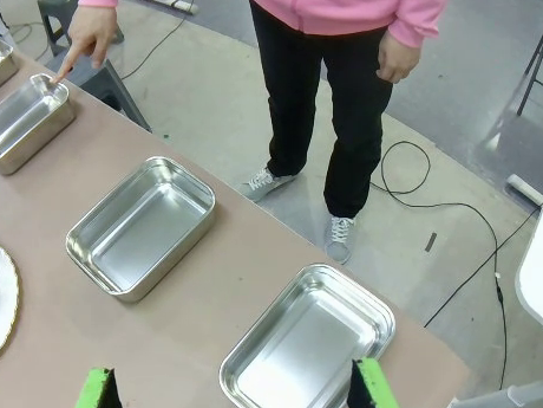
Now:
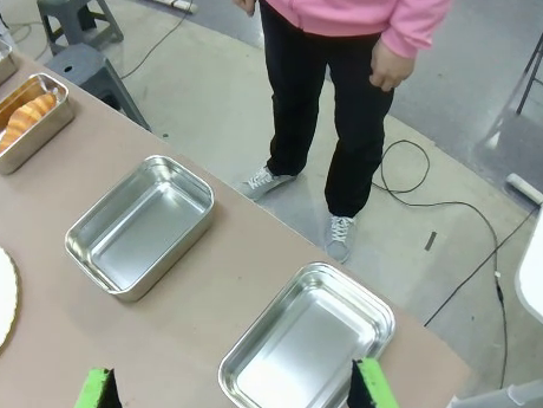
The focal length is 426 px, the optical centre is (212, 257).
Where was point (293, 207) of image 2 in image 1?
[293, 208]
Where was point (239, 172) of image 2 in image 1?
[239, 173]
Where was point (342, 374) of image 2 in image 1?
[343, 374]
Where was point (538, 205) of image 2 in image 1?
[539, 206]
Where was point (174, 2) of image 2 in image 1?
[174, 3]
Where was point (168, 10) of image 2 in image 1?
[168, 10]
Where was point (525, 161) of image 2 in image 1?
[526, 162]
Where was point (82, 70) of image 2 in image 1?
[82, 70]
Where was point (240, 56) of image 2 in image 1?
[240, 57]
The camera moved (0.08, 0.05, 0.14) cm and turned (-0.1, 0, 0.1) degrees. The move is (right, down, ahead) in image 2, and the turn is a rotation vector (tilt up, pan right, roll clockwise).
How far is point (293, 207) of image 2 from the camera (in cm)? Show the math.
In image 1: (293, 208)
Lens distortion: small
Without the rotation = (293, 208) rotated by (0.1, 0, -0.1) degrees = (293, 207)
Parallax in x = 293 - 293 = 0 px, too small to triangulate
Estimated depth ~ 161.3 cm
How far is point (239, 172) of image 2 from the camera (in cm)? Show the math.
In image 1: (239, 173)
Lens distortion: small
Without the rotation = (239, 173) rotated by (0.1, 0, -0.1) degrees = (239, 172)
Parallax in x = 239 - 239 = 0 px, too small to triangulate
Estimated depth ~ 173.9 cm
